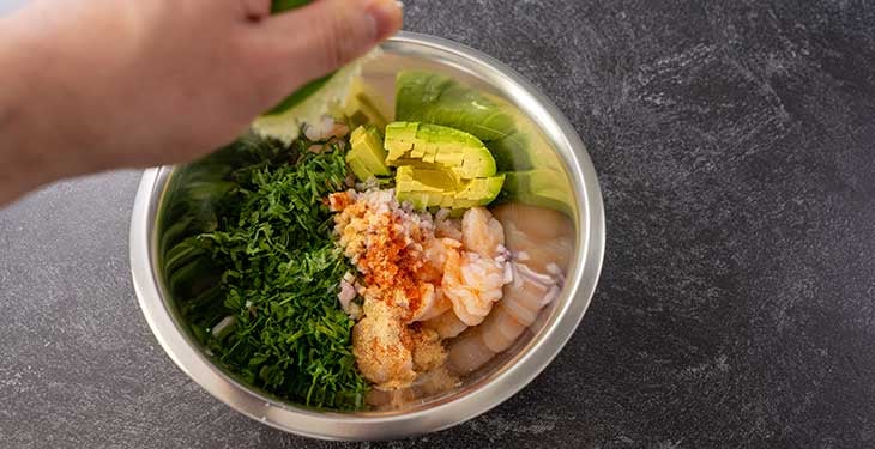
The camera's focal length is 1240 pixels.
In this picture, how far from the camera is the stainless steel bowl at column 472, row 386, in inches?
22.8
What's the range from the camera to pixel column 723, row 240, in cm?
66.1
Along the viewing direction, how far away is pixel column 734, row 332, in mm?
646
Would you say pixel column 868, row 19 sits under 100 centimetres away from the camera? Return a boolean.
True
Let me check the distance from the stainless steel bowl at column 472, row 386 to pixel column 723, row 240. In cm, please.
17.2
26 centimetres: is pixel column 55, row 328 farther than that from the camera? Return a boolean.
True
